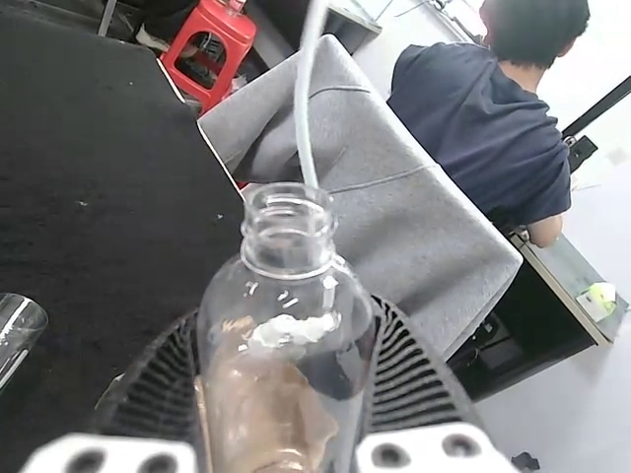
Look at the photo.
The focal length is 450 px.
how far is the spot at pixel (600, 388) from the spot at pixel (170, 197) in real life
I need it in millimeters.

1680 millimeters

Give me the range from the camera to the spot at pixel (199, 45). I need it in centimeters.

202.0 centimeters

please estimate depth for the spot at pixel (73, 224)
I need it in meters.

0.434 meters

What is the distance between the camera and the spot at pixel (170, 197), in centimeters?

53.8 centimeters

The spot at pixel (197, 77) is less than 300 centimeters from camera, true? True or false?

true

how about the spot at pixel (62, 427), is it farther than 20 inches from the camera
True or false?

false

